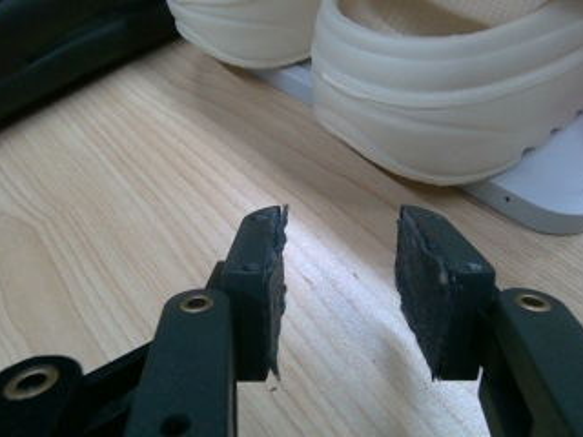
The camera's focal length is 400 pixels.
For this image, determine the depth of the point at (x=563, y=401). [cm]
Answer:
4.8 cm
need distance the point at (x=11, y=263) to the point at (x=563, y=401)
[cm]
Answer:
19.8 cm
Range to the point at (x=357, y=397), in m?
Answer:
0.121 m
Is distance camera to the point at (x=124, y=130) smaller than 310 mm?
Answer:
Yes
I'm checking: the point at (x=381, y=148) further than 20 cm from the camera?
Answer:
No
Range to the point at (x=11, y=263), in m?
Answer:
0.173 m
